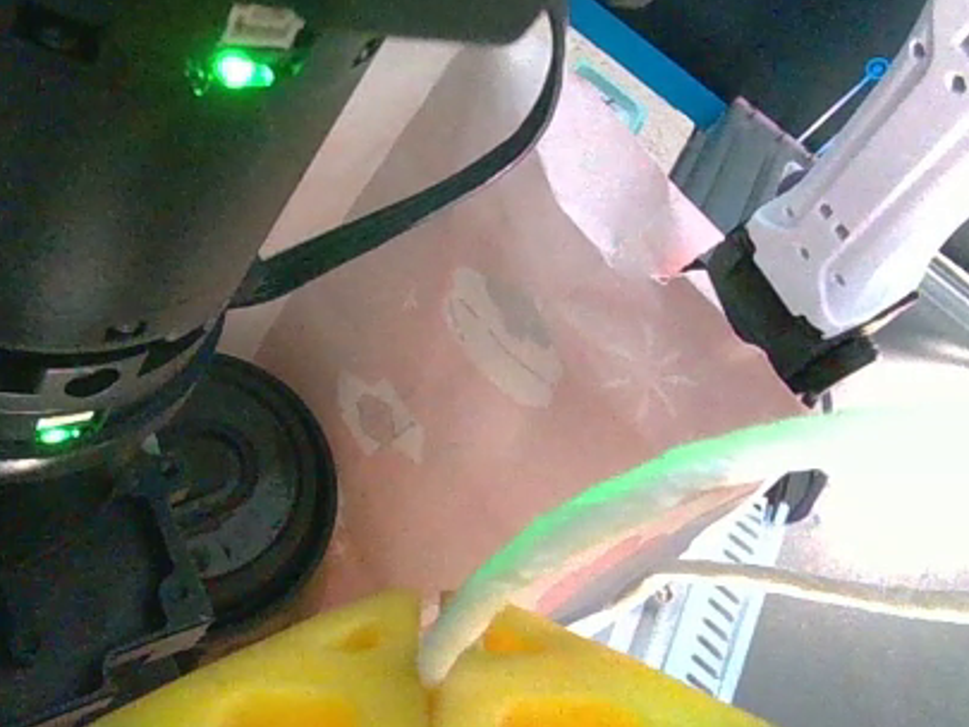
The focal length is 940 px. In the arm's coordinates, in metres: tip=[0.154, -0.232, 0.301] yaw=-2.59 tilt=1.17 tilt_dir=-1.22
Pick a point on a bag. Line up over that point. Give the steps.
Bag: at (491, 331)
Spot straight below the gripper: (431, 646)
Offset right in the picture ≈ 0.056 m
Offset up in the picture ≈ 0.110 m
Picture right, in the arm's axes = (cos(yaw), sin(yaw)) = (cos(-2.59), sin(-2.59)) = (-0.852, -0.524)
Picture up, in the arm's axes = (-sin(yaw), cos(yaw)) = (0.524, -0.852)
Move = offset right · picture right + offset up · picture up = 0.056 · (-0.852, -0.524) + 0.110 · (0.524, -0.852) = (0.010, -0.123) m
New position = tip + move = (0.154, -0.232) + (0.010, -0.123) = (0.164, -0.355) m
Distance to move = √(0.010² + (-0.123)²) = 0.123 m
Lined up already (within 0.02 m)? 0.123 ≥ 0.02, so no
